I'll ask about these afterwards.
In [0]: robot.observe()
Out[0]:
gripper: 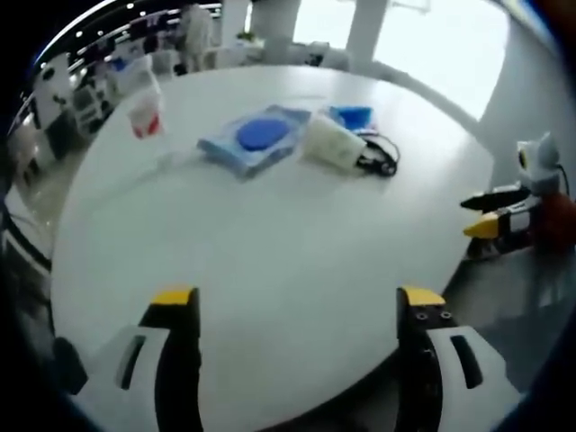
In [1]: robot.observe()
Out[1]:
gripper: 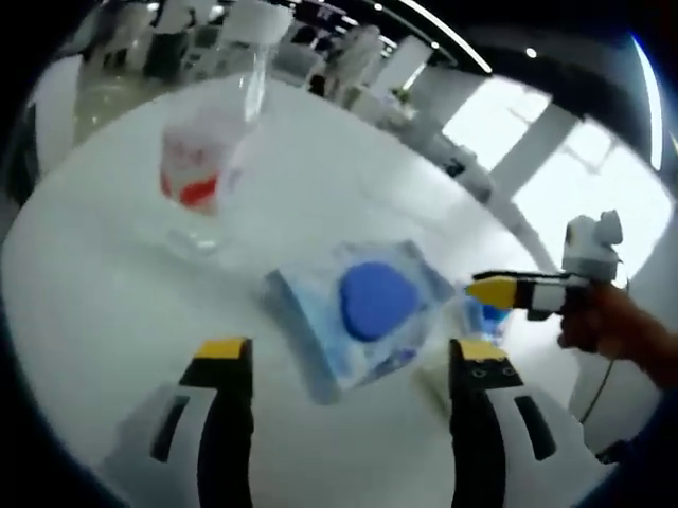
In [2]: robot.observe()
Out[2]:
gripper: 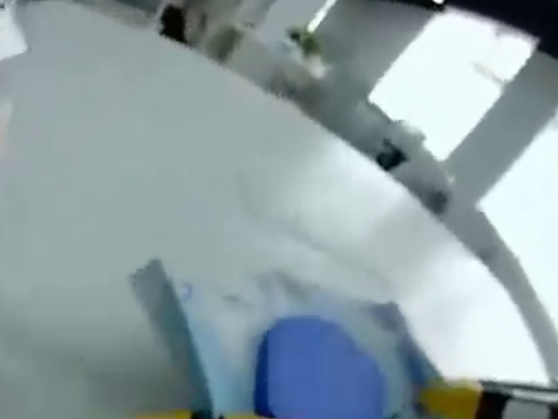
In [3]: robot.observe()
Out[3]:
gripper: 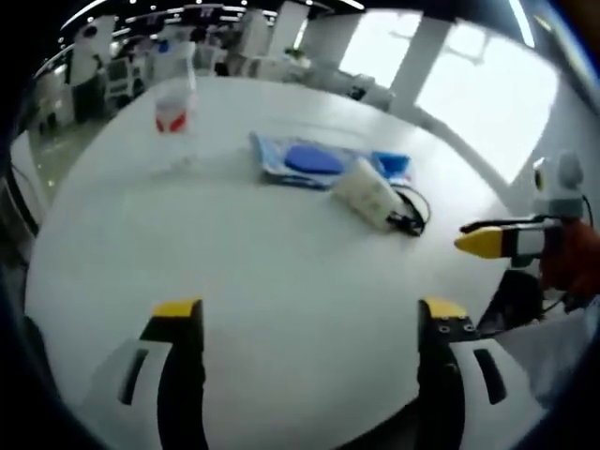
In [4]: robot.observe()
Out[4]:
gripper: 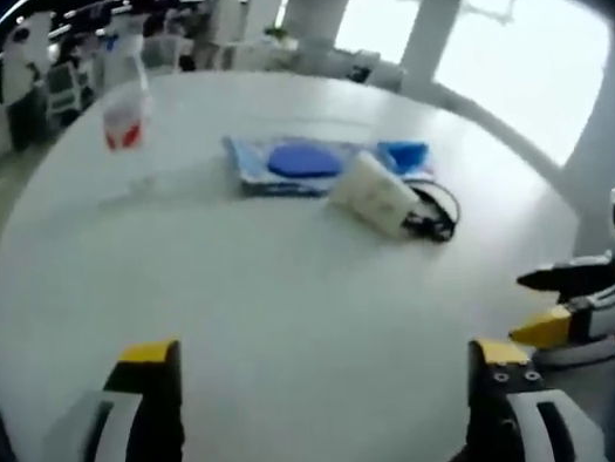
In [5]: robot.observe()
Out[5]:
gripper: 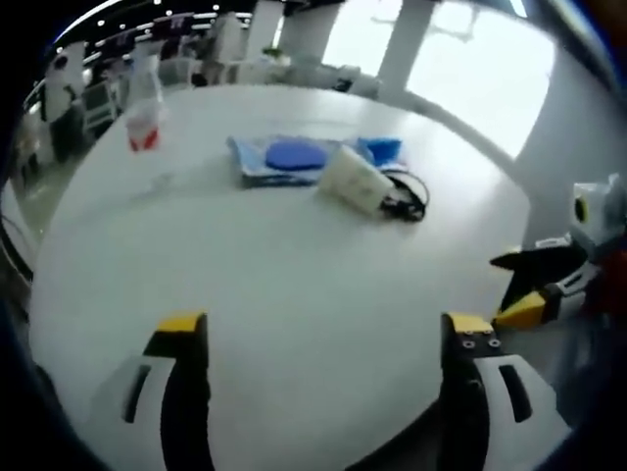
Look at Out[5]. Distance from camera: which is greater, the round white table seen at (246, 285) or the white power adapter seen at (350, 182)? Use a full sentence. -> Between the round white table seen at (246, 285) and the white power adapter seen at (350, 182), the one lying at greater depth is the white power adapter.
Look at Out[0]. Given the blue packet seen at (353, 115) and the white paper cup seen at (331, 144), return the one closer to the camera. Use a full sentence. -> Of the two, the blue packet seen at (353, 115) and the white paper cup seen at (331, 144), the one nearest the camera is the white paper cup.
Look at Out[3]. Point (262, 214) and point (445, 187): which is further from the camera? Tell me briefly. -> For point (262, 214) versus point (445, 187), the deeper object is point (445, 187).
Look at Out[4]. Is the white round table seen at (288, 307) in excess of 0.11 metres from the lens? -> Yes.
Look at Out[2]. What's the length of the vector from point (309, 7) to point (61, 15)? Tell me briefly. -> distance from point (309, 7) to point (61, 15) is roughly 5.008 metres
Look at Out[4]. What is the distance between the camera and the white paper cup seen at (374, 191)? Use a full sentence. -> Relative to the camera, the white paper cup seen at (374, 191) sits at a depth of 0.245 metres.
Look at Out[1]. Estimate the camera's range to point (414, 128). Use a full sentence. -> Seen from the camera, point (414, 128) lies at a depth of 2.015 metres.
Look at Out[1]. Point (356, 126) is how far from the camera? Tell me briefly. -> The scene depth at point (356, 126) is 0.657 metres.
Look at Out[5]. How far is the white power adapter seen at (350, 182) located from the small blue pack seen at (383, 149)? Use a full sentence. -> The straight-line distance between the white power adapter seen at (350, 182) and the small blue pack seen at (383, 149) is 0.202 metres.
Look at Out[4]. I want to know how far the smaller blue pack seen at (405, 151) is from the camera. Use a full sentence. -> The distance from the camera to the smaller blue pack seen at (405, 151) is 0.386 metres.
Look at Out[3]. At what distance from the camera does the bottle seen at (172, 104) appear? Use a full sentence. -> The range from the camera to the bottle seen at (172, 104) is 0.155 metres.
